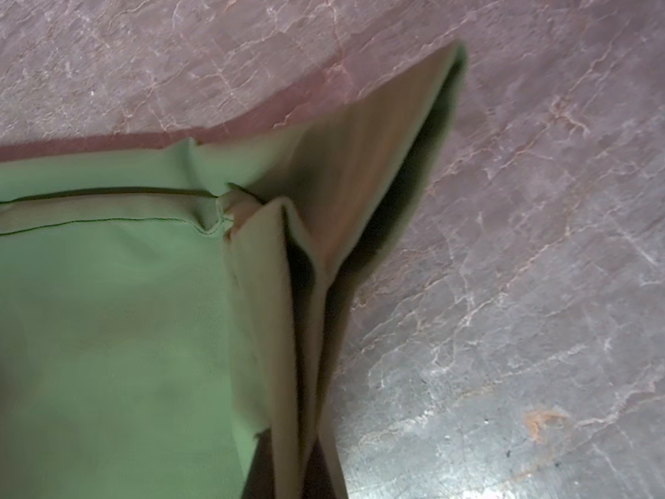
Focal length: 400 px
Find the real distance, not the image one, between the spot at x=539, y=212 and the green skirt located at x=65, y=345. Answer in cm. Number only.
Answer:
27.1
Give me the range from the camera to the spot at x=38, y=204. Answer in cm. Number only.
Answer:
22.1
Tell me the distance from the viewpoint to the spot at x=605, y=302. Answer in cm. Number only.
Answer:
21.5
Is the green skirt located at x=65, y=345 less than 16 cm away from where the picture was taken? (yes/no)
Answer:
No.
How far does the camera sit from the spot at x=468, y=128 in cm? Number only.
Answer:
22.0
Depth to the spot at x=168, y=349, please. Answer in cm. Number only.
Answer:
21.2
